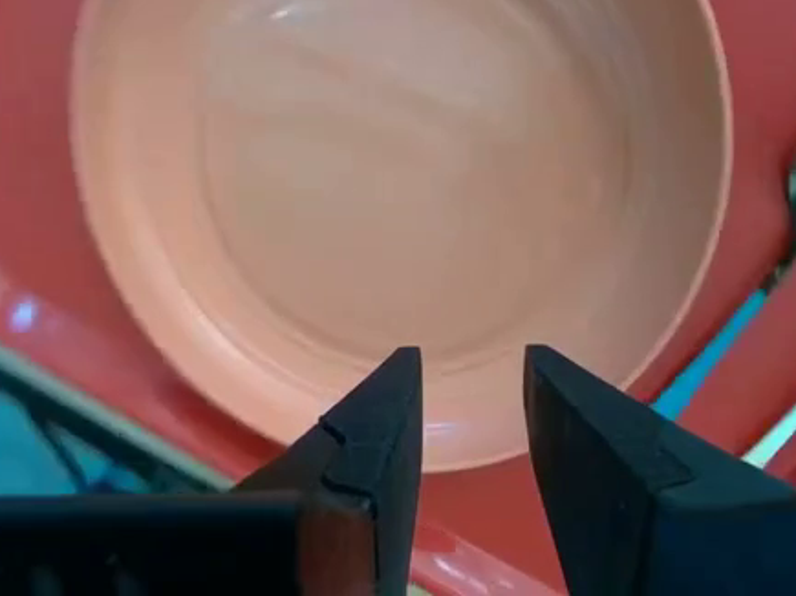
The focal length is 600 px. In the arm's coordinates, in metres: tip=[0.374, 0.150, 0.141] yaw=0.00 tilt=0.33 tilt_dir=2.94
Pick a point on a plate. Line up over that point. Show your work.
Plate: at (396, 176)
Where the gripper would land: (559, 218)
Gap right in the picture ≈ -0.068 m
Gap up in the picture ≈ 0.015 m
Picture right, in the arm's axes = (cos(yaw), sin(yaw)) = (cos(0.00), sin(0.00)) = (1.000, 0.000)
Picture up, in the arm's axes = (-sin(yaw), cos(yaw)) = (0.000, 1.000)
Move = gap right · picture right + gap up · picture up = -0.068 · (1.000, 0.000) + 0.015 · (0.000, 1.000) = (-0.068, 0.015) m
New position = tip + move = (0.374, 0.150) + (-0.068, 0.015) = (0.306, 0.165) m
Distance to move = √((-0.068)² + 0.015²) = 0.070 m
Lined up already (within 0.02 m)? 0.070 ≥ 0.02, so no
